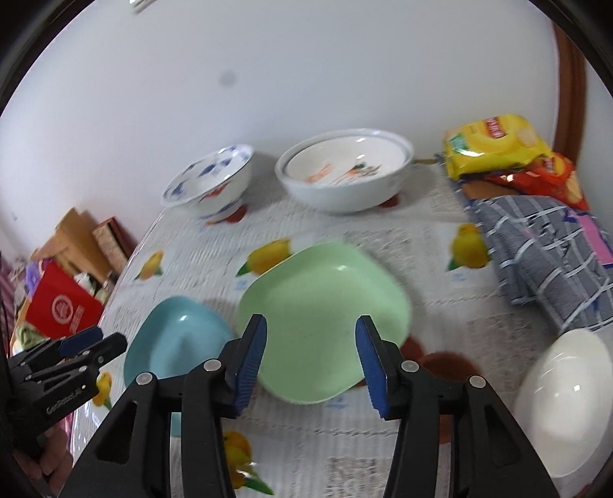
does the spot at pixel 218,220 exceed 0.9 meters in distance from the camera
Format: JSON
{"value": false}
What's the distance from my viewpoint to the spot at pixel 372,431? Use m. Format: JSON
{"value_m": 0.147}
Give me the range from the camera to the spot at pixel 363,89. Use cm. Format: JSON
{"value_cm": 31.7}
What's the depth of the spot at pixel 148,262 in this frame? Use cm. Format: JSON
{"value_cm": 36.2}
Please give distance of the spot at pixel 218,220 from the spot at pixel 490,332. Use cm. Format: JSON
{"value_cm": 41.8}
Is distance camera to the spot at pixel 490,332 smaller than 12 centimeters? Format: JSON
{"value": false}
